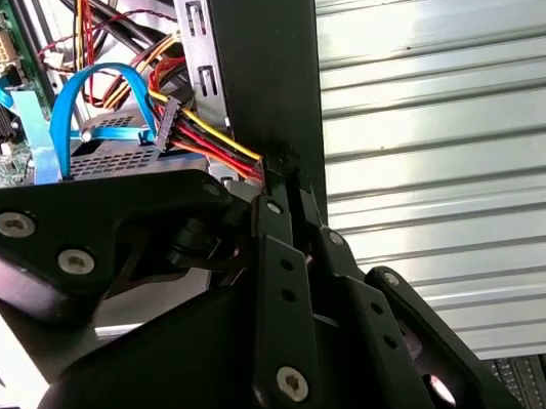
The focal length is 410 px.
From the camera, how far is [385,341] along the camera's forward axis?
0.283 ft

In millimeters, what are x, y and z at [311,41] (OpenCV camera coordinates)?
(14, -58, 148)

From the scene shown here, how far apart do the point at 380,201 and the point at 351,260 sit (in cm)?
28.0

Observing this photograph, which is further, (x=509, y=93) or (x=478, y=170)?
(x=478, y=170)

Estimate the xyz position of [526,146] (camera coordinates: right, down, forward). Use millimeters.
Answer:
(221, -51, 367)

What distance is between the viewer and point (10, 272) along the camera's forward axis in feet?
0.205

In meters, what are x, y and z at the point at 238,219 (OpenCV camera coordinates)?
(-0.010, 0.004, 0.117)

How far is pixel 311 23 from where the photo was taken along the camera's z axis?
0.145 metres

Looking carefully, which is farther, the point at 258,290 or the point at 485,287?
the point at 485,287

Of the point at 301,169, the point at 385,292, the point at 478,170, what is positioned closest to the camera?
the point at 385,292

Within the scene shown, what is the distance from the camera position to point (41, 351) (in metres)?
0.064

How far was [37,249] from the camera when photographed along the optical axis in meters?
0.066

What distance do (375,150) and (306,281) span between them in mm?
288

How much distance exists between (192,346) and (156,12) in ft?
0.902

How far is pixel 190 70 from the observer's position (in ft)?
0.503

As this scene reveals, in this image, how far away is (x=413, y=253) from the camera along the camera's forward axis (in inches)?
16.59

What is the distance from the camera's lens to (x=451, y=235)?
0.412 meters

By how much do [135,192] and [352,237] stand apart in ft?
1.102

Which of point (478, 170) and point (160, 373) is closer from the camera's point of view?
point (160, 373)

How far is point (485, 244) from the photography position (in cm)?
41.9

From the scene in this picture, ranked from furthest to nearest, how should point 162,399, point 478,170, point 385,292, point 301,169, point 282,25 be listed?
1. point 478,170
2. point 301,169
3. point 282,25
4. point 385,292
5. point 162,399

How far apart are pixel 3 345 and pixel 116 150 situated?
19.3 cm

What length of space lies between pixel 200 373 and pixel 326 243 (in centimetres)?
6.5
